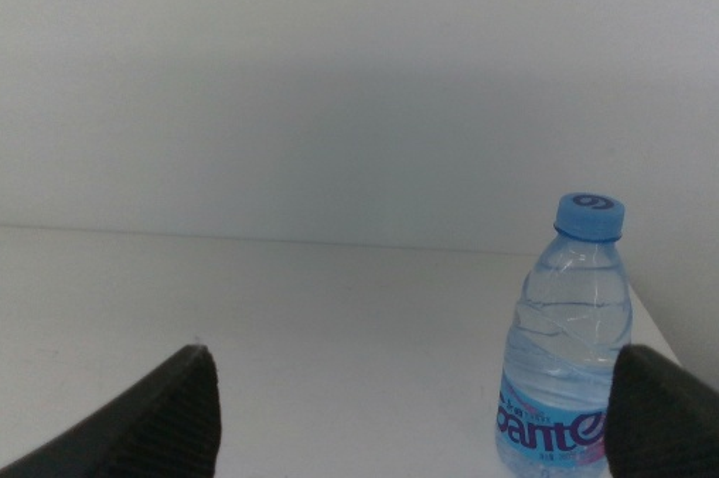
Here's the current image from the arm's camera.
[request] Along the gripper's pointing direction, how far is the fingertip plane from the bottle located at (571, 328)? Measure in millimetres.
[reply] The bottle located at (571, 328): 185 millimetres.
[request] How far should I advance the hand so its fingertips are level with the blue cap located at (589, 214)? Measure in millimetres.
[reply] Still 190 millimetres.
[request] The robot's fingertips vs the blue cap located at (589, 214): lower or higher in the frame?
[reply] The robot's fingertips are lower in the frame.
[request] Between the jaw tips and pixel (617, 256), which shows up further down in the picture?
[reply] The jaw tips are further down in the picture.
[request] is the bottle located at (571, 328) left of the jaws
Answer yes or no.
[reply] No
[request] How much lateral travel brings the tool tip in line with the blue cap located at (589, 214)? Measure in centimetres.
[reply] Approximately 9.3 centimetres right.
